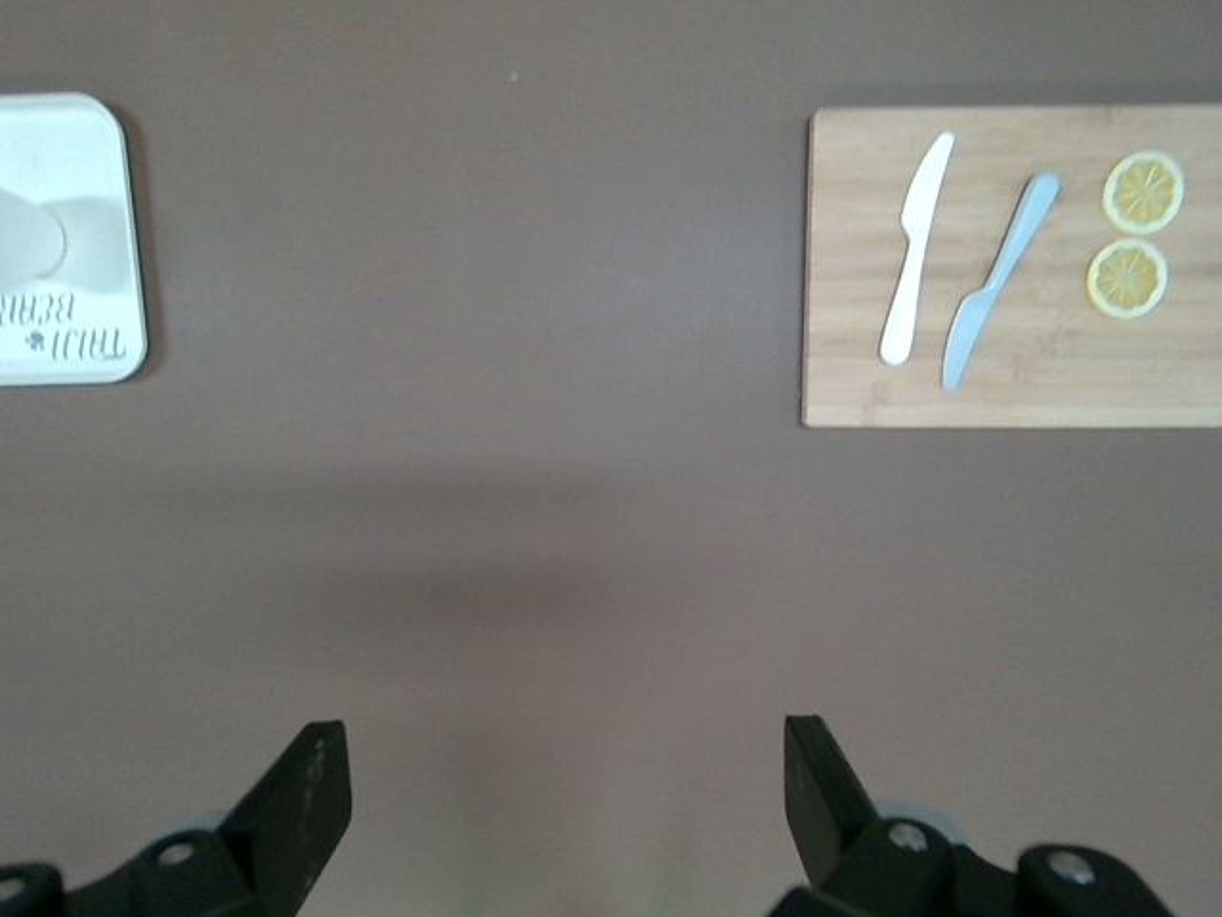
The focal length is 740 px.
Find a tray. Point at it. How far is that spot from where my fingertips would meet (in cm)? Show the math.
Where the fingertips would meet: at (566, 730), depth: about 16.4 cm
Tray: at (98, 285), depth: about 59.3 cm
Ahead = object depth - fingertip depth = 59.3 - 16.4 = 42.9 cm
Right of the fingertips: about -40.8 cm
Down from the fingertips: about -20.2 cm
Straight-line distance = sqrt(ahead^2 + right^2 + down^2) = sqrt(42.9^2 + (-40.8)^2 + (-20.2)^2) = 62.6 cm
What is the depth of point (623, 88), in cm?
56.4
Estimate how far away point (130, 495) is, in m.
0.618
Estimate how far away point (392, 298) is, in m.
0.590
